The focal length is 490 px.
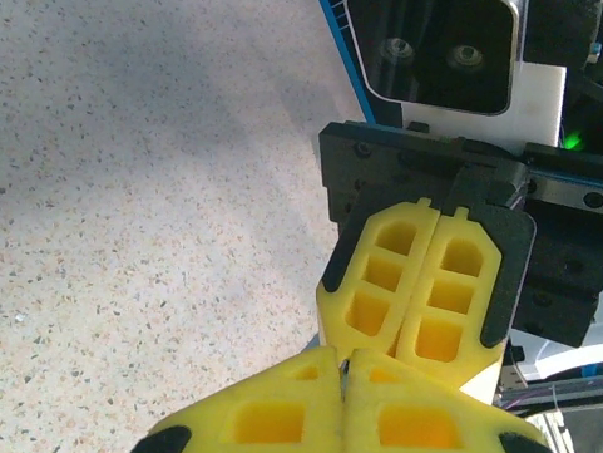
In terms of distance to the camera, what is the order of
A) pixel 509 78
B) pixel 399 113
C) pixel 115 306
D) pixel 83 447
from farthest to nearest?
pixel 399 113 → pixel 115 306 → pixel 83 447 → pixel 509 78

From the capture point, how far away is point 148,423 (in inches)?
11.07

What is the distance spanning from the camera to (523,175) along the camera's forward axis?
14.0 centimetres

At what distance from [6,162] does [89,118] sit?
6.2cm

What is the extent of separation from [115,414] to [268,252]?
0.183 m

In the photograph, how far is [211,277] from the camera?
0.353 meters

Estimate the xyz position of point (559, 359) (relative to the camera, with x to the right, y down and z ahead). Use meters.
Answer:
(0.216, 0.111, 0.398)

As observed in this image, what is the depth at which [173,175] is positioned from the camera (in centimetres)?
35.0

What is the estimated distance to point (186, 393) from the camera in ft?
1.009

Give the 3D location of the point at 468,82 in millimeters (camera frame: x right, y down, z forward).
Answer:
(44, -38, 125)

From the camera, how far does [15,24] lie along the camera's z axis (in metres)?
0.278

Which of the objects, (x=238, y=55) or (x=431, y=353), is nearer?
(x=431, y=353)

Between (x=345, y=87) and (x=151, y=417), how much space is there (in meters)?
0.520

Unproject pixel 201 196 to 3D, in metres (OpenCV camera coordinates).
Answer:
(-0.074, -0.023, 0.368)

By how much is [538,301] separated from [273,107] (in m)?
0.378

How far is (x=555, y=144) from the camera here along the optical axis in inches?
5.95

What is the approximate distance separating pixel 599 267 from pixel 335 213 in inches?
3.68

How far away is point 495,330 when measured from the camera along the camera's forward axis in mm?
118

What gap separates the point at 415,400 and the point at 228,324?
295 mm

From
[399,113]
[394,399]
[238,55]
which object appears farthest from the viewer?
[399,113]

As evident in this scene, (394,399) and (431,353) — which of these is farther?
(431,353)

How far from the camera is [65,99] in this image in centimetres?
29.3
